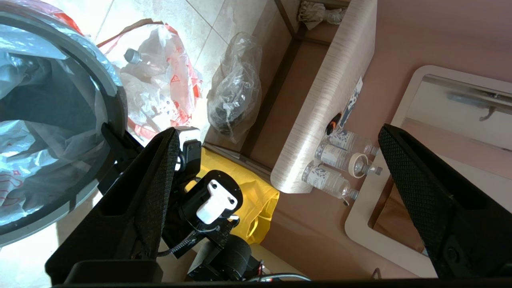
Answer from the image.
The trash bag at (233, 103) length? Report lengths in cm. Round it. -> Around 36 cm.
Please tell me the depth of the trash bag at (233, 103) as seen from the camera. Report lengths in cm. Round it. -> Around 85 cm.
Need depth of the yellow bag at (255, 212) from the camera. Report lengths in cm. Round it. -> Around 84 cm.
